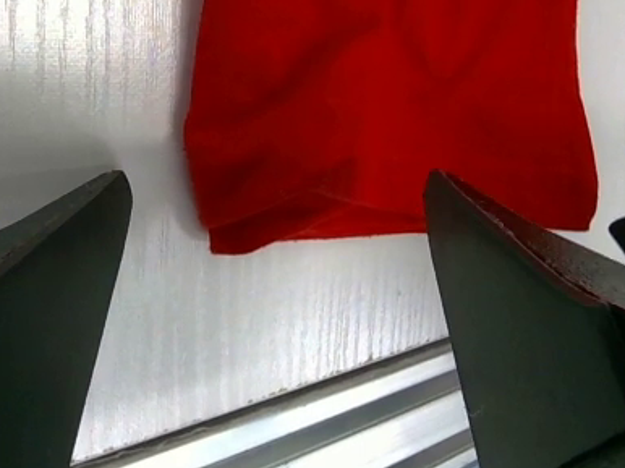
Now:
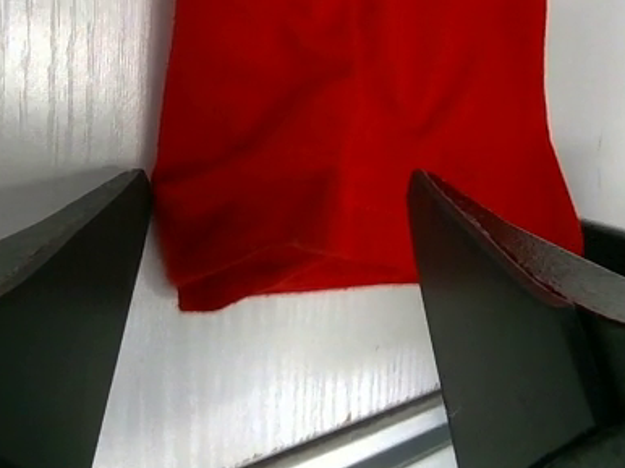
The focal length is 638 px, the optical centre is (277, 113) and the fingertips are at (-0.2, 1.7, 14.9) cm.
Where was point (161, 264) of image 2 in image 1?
[193, 207]
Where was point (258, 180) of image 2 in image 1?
[286, 129]
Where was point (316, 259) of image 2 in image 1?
[343, 206]
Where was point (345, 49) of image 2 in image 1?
[374, 2]
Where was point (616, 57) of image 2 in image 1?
out of view
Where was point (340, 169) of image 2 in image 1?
[367, 120]
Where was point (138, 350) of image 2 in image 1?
[173, 288]
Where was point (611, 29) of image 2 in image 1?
out of view
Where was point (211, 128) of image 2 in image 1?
[241, 79]
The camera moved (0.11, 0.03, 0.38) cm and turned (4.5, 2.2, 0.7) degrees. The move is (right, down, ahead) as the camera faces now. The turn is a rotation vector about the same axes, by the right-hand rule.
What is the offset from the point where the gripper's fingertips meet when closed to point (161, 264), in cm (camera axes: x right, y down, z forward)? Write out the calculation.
In image 1: (193, 207)
Lens distortion: small
Without the rotation = (193, 207) rotated by (-4.5, -2.2, -0.7) degrees = (168, 261)
Disparity in x = 168 - 161 = 7 px, too small to triangulate
Depth: about 15.3 cm
Right of the camera = (x - centre x) * depth / focal length = (161 - 277) * 15.3 / 638 = -2.8 cm
Down from the camera = (y - centre y) * depth / focal length = (264 - 113) * 15.3 / 638 = 3.6 cm
From the fingertips = (right, down, depth) - fingertips = (-2.8, 3.6, 15.3) - (-0.2, 1.7, 14.9) = (-2.6, 1.9, 0.4) cm
Is that point where the fingertips would close? maybe
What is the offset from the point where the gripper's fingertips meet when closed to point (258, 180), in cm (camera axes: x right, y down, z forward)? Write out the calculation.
In image 1: (286, 129)
Lens distortion: small
Without the rotation = (286, 129) rotated by (-4.5, -2.2, -0.7) degrees = (262, 179)
Disparity in x = 262 - 258 = 4 px, too small to triangulate
Depth: about 15.5 cm
Right of the camera = (x - centre x) * depth / focal length = (258 - 277) * 15.5 / 638 = -0.5 cm
Down from the camera = (y - centre y) * depth / focal length = (180 - 113) * 15.5 / 638 = 1.6 cm
From the fingertips = (right, down, depth) - fingertips = (-0.5, 1.6, 15.5) - (-0.2, 1.7, 14.9) = (-0.3, -0.1, 0.6) cm
Is that point where the fingertips would close? yes
